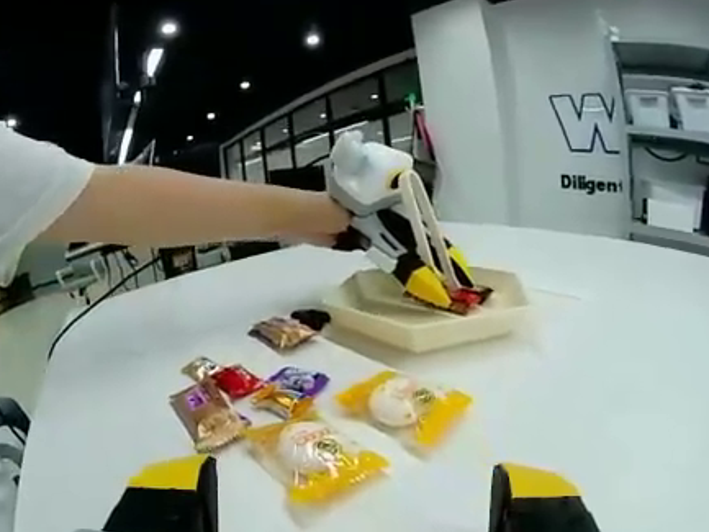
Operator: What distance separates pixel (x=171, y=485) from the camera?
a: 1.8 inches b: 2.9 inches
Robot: b: 2.9 inches
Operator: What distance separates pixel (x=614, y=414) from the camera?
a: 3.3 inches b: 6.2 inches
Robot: b: 6.2 inches
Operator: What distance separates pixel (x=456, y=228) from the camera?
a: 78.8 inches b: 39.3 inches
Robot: b: 39.3 inches
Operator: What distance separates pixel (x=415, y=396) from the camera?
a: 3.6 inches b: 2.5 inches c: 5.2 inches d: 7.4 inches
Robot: d: 7.4 inches
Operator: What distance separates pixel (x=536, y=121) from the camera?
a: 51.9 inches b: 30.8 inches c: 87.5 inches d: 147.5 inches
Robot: c: 87.5 inches
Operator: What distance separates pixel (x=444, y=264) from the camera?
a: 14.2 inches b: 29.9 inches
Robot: a: 14.2 inches
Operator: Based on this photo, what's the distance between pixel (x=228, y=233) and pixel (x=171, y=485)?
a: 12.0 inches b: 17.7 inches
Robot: a: 12.0 inches
